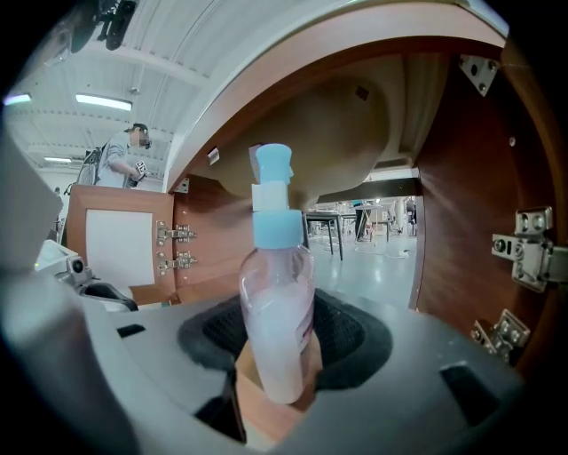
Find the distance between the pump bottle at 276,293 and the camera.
64 mm
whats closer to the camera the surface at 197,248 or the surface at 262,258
the surface at 262,258
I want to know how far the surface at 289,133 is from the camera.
154 mm
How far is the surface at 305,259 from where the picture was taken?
72 mm
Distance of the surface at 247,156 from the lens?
204 mm
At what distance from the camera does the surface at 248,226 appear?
531 mm
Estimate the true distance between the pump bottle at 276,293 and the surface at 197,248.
395 mm
